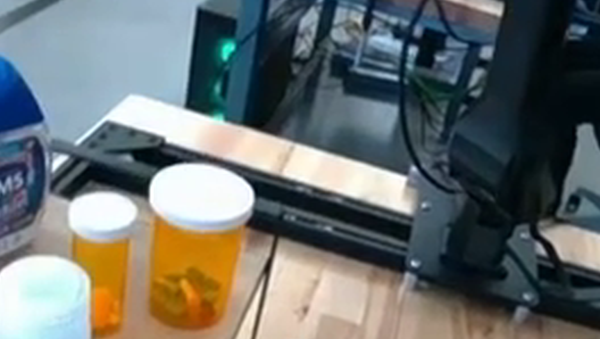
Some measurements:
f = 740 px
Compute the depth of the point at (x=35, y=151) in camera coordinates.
0.36 metres, roughly.
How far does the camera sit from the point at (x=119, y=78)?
I'd estimate 2.90 metres.
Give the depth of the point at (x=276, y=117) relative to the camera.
About 2.50 metres from the camera.
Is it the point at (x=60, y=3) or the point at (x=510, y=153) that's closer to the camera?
Pretty sure it's the point at (x=510, y=153).
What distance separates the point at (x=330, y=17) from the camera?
Around 2.89 metres.
